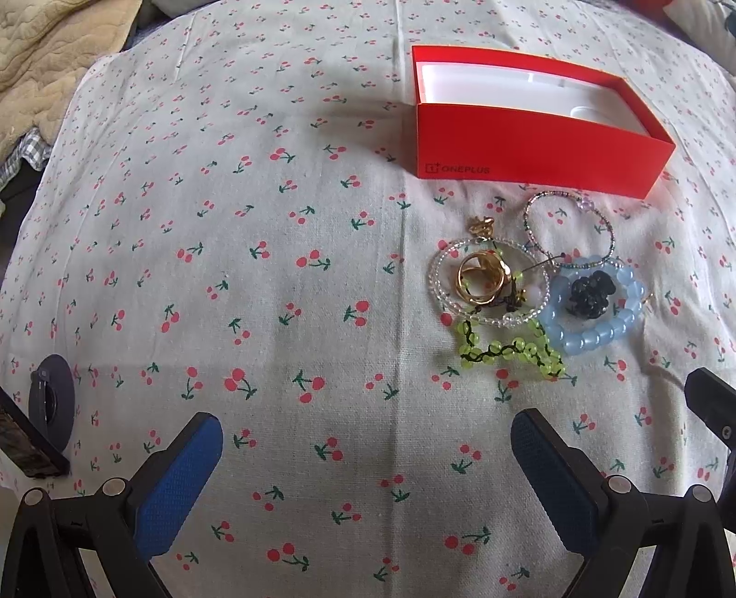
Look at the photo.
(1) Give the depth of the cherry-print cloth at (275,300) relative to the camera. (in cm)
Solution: Roughly 17.7 cm
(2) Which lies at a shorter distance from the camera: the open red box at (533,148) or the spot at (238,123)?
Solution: The open red box at (533,148)
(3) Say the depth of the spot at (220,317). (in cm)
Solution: Roughly 17.6 cm
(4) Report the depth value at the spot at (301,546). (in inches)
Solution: Roughly 4.8 in
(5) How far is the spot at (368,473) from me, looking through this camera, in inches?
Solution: Roughly 5.3 in
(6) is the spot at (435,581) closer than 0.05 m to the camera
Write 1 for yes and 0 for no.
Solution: 0
